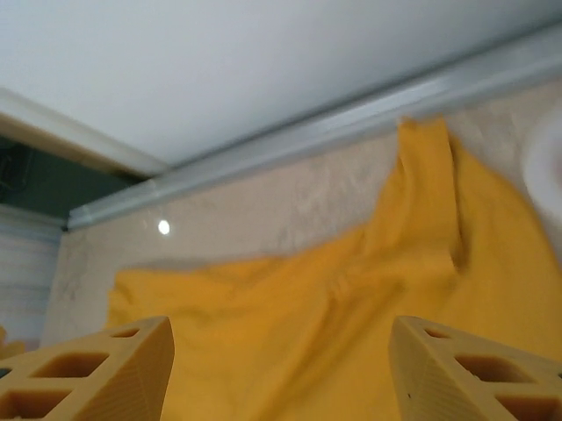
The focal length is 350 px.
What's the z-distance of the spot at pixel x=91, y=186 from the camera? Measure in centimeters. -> 71.3
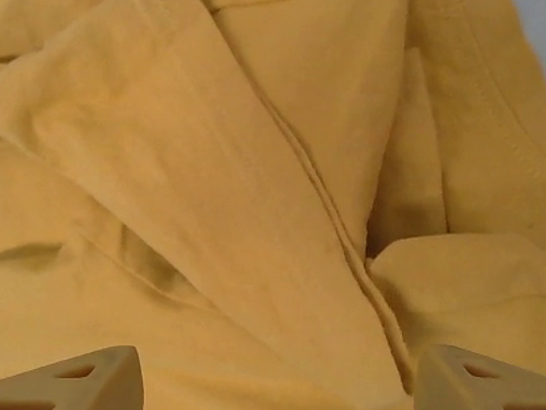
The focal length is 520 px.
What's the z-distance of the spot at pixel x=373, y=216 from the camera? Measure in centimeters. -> 19.5
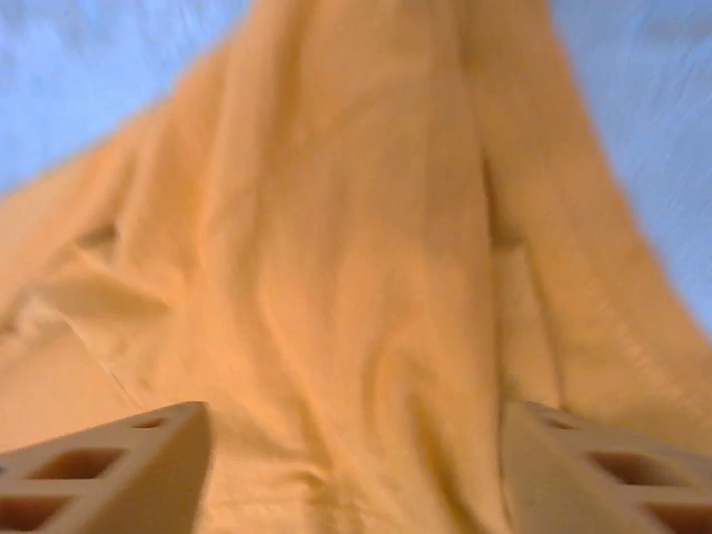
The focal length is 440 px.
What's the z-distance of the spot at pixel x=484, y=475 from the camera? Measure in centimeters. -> 15.6
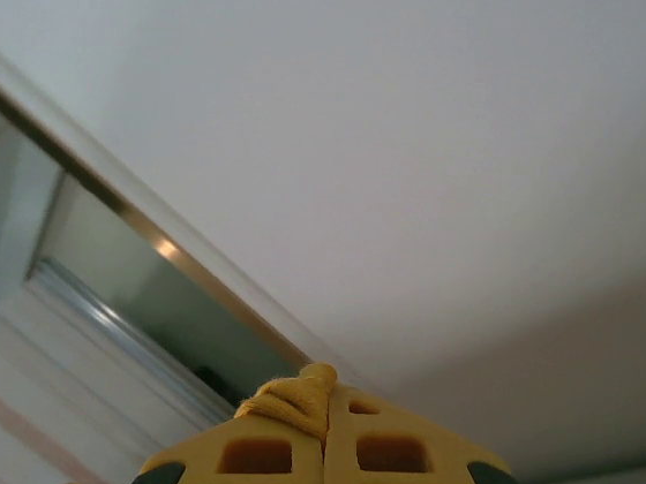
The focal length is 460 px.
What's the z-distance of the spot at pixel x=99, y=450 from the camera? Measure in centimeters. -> 82.9
